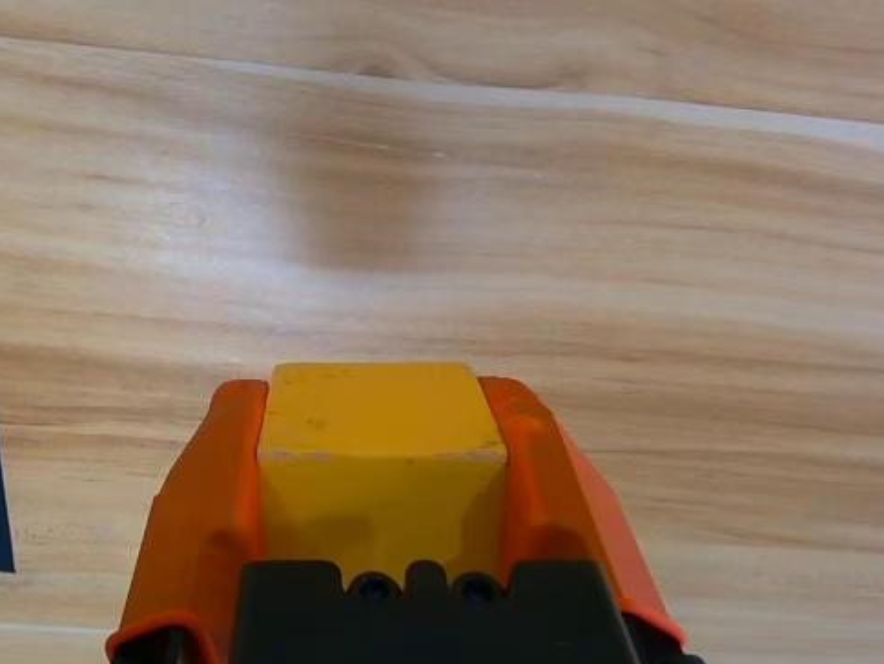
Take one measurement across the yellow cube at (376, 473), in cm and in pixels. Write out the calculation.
Actual size ≈ 3.8 cm
Edges: (261, 473), (503, 473)
Size in pixels = 503 - 261 = 242 px
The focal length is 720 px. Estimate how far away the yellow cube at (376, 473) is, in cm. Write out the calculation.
Distance = focal length · actual size / size in pixels = 720 · 3.8 / 242 = 11.3 cm
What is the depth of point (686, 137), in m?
0.20
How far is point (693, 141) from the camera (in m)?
0.20
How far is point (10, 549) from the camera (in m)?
0.27
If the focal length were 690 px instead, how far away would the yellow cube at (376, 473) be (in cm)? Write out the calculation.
Distance = focal length · actual size / size in pixels = 690 · 3.8 / 242 = 10.8 cm
